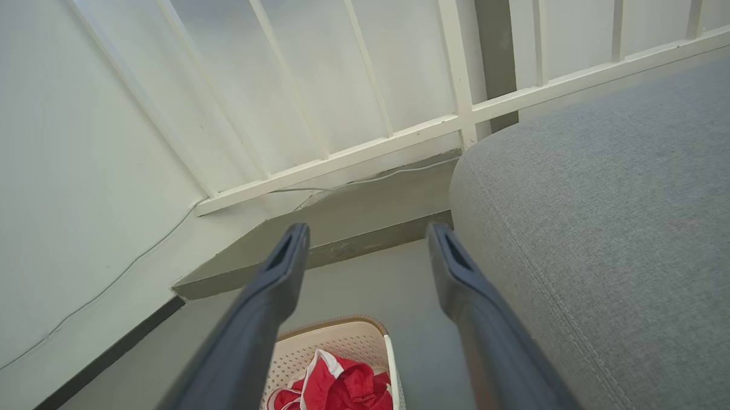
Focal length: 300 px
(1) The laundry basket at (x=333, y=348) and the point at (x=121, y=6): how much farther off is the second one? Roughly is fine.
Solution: 20 cm
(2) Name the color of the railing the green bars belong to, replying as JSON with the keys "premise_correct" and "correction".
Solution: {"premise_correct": false, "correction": "The bars of the railing are white, not green."}
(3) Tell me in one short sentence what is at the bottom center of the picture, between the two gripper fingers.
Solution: It is a light-colored basket with fabric inside.
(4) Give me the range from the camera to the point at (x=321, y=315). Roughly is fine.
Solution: 73 cm
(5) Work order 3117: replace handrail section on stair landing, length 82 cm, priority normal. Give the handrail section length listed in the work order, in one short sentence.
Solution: The handrail section length is listed as 82 cm.
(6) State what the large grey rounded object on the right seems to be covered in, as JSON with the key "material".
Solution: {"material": "woven fabric"}
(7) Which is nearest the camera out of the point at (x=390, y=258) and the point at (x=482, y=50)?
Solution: the point at (x=390, y=258)
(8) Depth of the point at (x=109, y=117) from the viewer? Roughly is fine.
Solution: 75 cm
